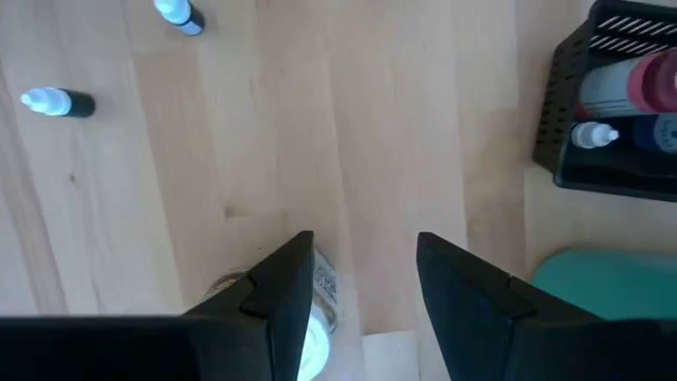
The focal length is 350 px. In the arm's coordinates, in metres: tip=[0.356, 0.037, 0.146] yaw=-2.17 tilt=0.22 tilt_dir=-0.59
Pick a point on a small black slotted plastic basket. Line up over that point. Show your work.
Small black slotted plastic basket: pixel (628, 30)
Spot straight below the gripper: (351, 185)
Offset right in the picture ≈ 0.175 m
Offset up in the picture ≈ 0.105 m
Picture right, in the arm's axes = (cos(yaw), sin(yaw)) = (cos(-2.17), sin(-2.17)) = (-0.564, -0.826)
Picture up, in the arm's axes = (-sin(yaw), cos(yaw)) = (0.826, -0.564)
Move = offset right * picture right + offset up * picture up = 0.175 * (-0.564, -0.826) + 0.105 * (0.826, -0.564) = (-0.012, -0.204) m
Target = tip + move = (0.356, 0.037) + (-0.012, -0.204) = (0.344, -0.167) m
Length of the move = sqrt((-0.012)^2 + (-0.204)^2) = 0.204 m
Lined up before moving (within 0.02 m)? 0.204 >= 0.02, so no
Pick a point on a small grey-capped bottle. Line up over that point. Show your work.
Small grey-capped bottle: pixel (182, 15)
Spot straight below the gripper: (351, 185)
Offset right in the picture ≈ -0.109 m
Offset up in the picture ≈ 0.112 m
Picture right, in the arm's axes = (cos(yaw), sin(yaw)) = (cos(-2.17), sin(-2.17)) = (-0.564, -0.826)
Picture up, in the arm's axes = (-sin(yaw), cos(yaw)) = (0.826, -0.564)
Move = offset right * picture right + offset up * picture up = -0.109 * (-0.564, -0.826) + 0.112 * (0.826, -0.564) = (0.154, 0.027) m
Target = tip + move = (0.356, 0.037) + (0.154, 0.027) = (0.510, 0.064) m
Length of the move = sqrt(0.154^2 + 0.027^2) = 0.156 m
Lined up before moving (within 0.02 m)? 0.156 >= 0.02, so no
